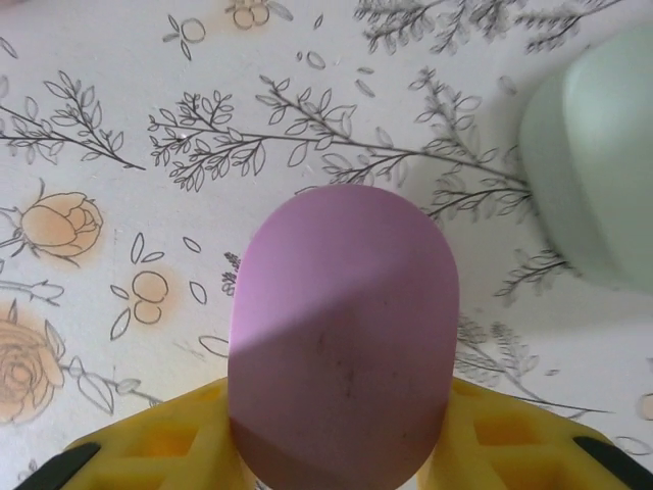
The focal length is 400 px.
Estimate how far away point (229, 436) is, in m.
0.068
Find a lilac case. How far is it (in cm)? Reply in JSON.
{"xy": [344, 337], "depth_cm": 6.7}
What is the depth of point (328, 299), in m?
0.067
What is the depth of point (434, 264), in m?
0.068
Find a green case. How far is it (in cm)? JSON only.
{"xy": [602, 153], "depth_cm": 8.0}
